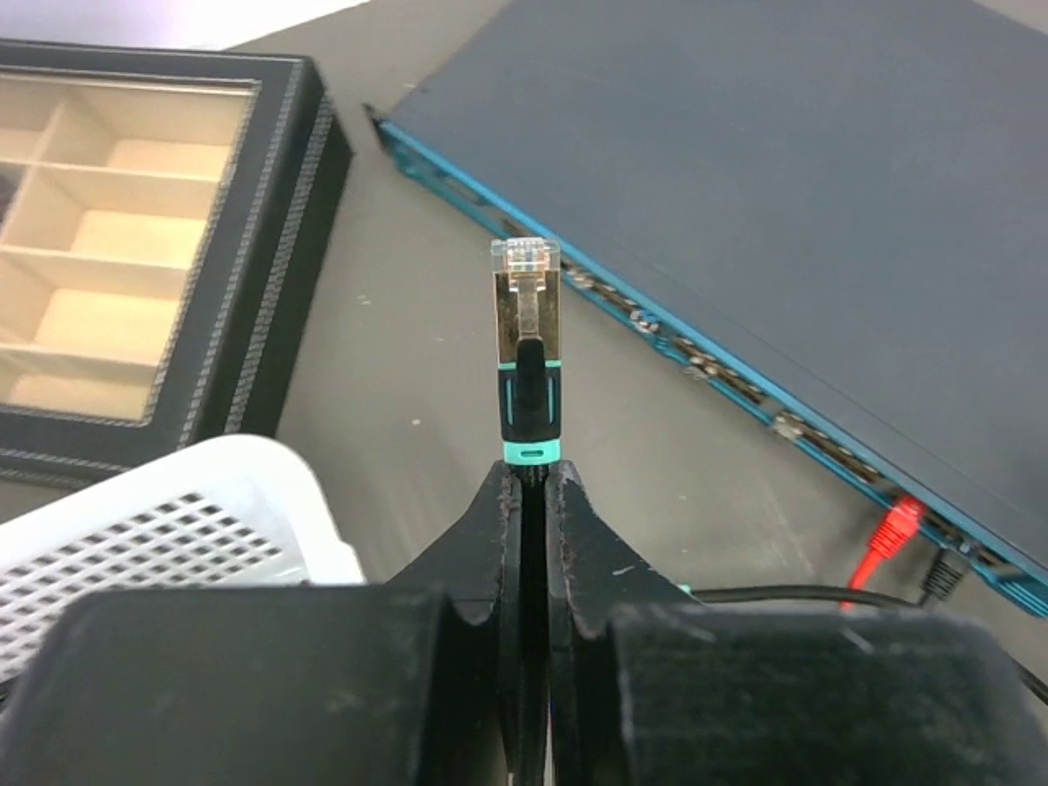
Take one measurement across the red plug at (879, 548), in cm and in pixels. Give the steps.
Real size ~ 5.2 cm
Edges: (849, 584), (920, 501)
Apparent size = sqrt((920 - 849)**2 + (584 - 501)**2) = 109 px
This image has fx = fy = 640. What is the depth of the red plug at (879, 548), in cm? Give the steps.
Distance = focal length * real size / apparent size = 640 * 5.2 / 109 = 30.5 cm
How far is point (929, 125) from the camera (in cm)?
36.0
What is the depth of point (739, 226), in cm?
34.4
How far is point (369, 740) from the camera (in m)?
0.03
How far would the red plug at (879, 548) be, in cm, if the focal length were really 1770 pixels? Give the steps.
Distance = focal length * real size / apparent size = 1770 * 5.2 / 109 = 84.4 cm
